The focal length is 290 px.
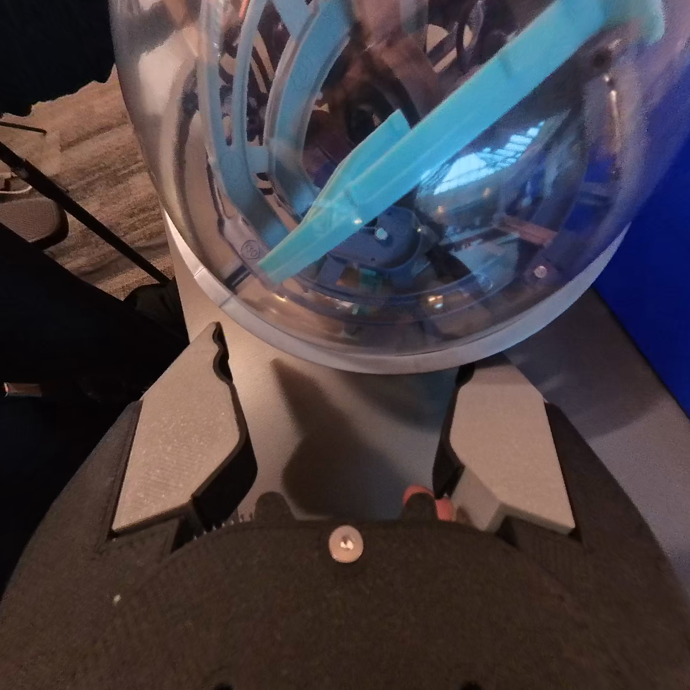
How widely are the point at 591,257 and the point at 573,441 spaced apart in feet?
0.151

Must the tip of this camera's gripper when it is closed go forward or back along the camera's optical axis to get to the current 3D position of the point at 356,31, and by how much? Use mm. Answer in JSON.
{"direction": "back", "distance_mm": 101}

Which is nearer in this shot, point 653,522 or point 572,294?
point 572,294

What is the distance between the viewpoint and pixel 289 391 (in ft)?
0.532

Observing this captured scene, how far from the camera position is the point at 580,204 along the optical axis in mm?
62

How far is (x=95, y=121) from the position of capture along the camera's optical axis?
161.4cm

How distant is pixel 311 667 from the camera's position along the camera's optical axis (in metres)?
0.038

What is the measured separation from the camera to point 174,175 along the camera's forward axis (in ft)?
0.241

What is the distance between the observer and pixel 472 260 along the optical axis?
72 mm

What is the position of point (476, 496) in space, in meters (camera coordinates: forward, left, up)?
(0.064, -0.029, -0.033)

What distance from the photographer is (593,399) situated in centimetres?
13.9

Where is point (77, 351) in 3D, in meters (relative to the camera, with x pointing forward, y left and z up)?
(0.195, 0.180, -0.004)

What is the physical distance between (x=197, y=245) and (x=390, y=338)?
0.063 metres

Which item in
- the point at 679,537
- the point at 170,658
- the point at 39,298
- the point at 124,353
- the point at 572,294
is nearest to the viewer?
the point at 170,658

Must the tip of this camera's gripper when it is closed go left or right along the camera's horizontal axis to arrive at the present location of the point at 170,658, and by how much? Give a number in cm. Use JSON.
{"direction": "left", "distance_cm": 2.3}

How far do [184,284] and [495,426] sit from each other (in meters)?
0.203

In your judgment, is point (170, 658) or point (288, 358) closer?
point (170, 658)

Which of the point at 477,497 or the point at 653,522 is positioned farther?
the point at 653,522

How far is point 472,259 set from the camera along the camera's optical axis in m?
0.072

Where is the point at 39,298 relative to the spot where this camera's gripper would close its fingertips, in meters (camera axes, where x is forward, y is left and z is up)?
(0.034, 0.197, 0.016)

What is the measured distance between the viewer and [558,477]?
65 mm

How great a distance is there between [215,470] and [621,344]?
18.9cm

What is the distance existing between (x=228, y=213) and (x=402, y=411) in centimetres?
11.8

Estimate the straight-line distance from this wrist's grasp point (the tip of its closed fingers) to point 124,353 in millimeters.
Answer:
186

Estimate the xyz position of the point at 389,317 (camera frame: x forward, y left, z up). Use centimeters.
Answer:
(8.4, -1.3, 0.8)

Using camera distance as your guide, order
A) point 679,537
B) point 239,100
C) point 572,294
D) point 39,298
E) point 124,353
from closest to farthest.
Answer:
point 239,100 → point 572,294 → point 679,537 → point 39,298 → point 124,353

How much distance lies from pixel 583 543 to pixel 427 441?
9.1 centimetres
